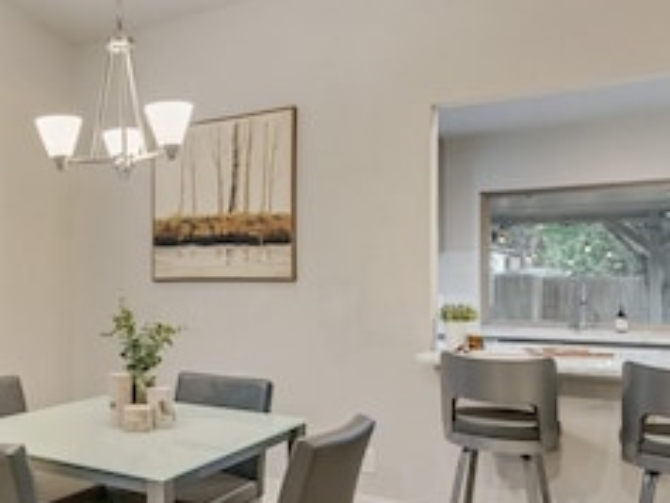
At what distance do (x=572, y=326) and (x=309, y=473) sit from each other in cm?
421

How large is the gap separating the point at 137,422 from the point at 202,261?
208 centimetres

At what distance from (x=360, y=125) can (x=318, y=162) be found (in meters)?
0.29

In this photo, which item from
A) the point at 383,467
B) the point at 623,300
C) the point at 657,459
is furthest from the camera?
the point at 623,300

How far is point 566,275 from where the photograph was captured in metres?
5.91

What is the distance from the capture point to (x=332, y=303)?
13.7ft

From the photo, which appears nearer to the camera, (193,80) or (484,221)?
(193,80)

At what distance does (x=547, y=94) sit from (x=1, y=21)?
9.97ft

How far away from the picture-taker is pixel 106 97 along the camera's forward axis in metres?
4.64

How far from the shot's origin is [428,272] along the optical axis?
396cm

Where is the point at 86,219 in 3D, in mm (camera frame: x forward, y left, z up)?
(4840, 1680, 223)

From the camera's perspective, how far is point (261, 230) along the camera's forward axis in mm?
4321

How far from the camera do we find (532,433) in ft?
11.1

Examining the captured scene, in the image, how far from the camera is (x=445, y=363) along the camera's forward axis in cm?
348

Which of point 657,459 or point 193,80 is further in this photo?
point 193,80

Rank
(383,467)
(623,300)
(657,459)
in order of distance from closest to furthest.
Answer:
(657,459), (383,467), (623,300)

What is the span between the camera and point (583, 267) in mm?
5869

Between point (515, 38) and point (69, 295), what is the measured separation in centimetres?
298

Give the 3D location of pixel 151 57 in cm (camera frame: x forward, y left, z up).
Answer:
(464, 117, 122)

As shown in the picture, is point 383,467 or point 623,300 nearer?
point 383,467

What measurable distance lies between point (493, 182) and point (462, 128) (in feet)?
1.55

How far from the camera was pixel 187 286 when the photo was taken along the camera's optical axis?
14.9 feet

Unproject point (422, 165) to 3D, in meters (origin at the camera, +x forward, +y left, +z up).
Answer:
(4.01, -0.38, 0.42)
